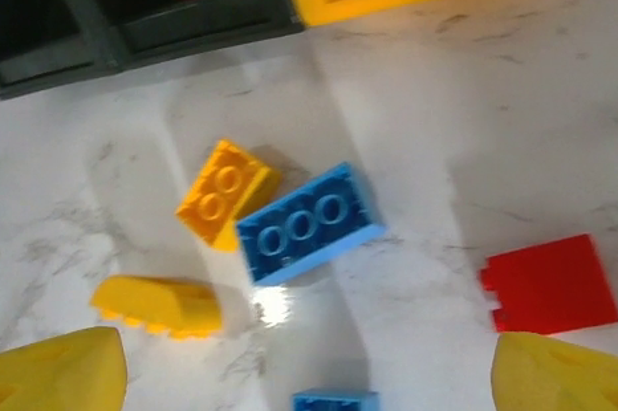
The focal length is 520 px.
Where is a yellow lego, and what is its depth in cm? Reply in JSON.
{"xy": [226, 190], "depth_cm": 26.0}
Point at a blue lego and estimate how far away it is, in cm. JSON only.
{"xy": [309, 222], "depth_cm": 23.7}
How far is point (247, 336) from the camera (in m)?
0.257
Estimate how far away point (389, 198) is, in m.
0.241
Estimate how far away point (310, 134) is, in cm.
26.8
